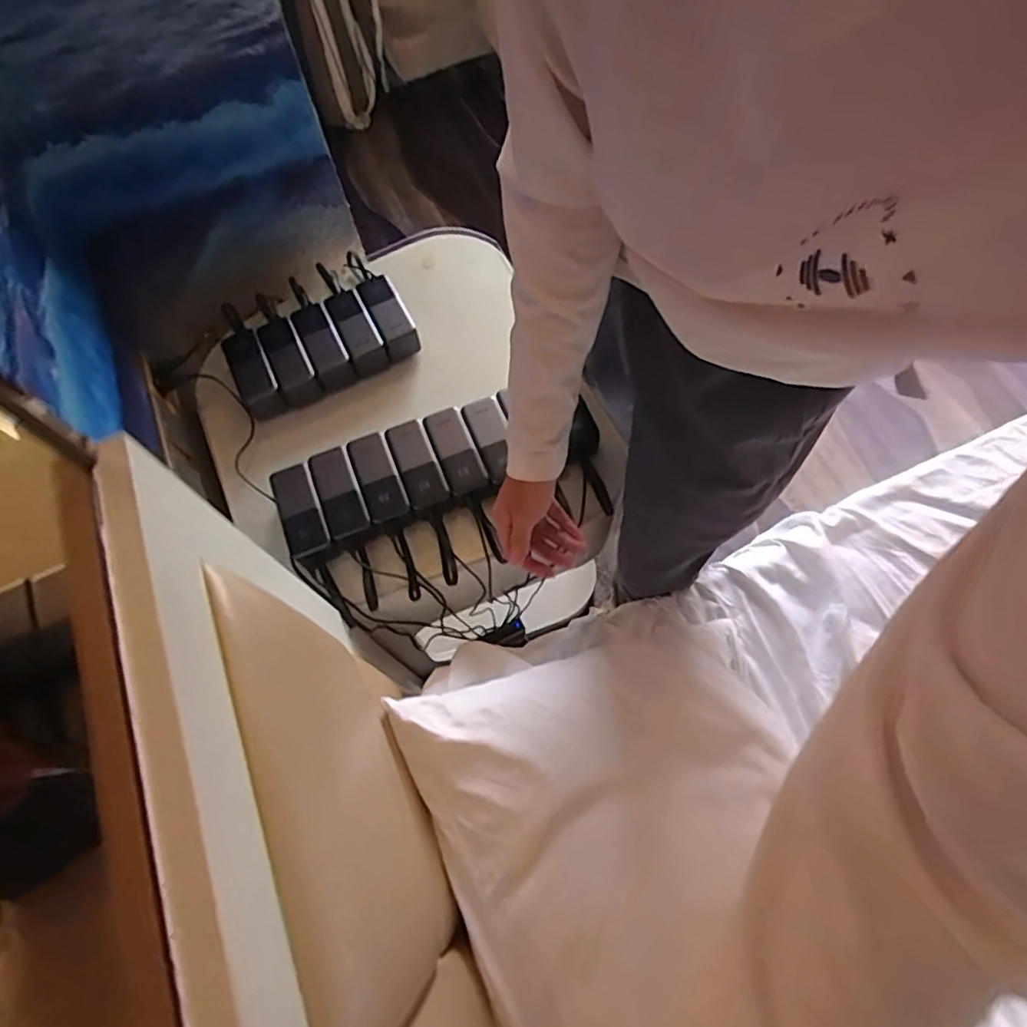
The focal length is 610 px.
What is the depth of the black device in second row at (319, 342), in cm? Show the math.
Edges: (306, 305), (343, 388)
Real size ≈ 13.6 cm
Size in pixels = √((343 - 306)² + (388 - 305)²) = 91 px
Depth = focal length · real size / size in pixels = 610 · 13.6 / 91 = 91.2 cm
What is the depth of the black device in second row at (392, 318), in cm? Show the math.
Edges: (370, 277), (409, 357)
Real size ≈ 13.6 cm
Size in pixels = √((409 - 370)² + (357 - 277)²) = 89 px
Depth = focal length · real size / size in pixels = 610 · 13.6 / 89 = 93.2 cm
